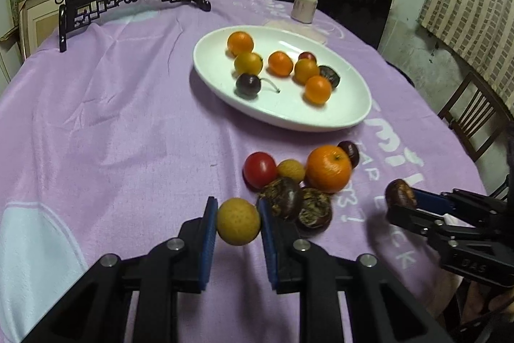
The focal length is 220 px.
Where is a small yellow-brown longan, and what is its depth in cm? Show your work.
Pixel: (237, 222)
Edge pixels: (238, 197), (238, 246)
Size in the image = 246 - 197 = 49 px
True size ≈ 2.7 cm
Distance from the camera = focal length * true size / size in the image = 220 * 2.7 / 49 = 12.1 cm
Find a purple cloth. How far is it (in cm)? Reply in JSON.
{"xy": [110, 134], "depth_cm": 20.2}
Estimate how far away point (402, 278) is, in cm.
13.7
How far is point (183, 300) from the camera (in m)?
0.12
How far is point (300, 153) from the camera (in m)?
0.23
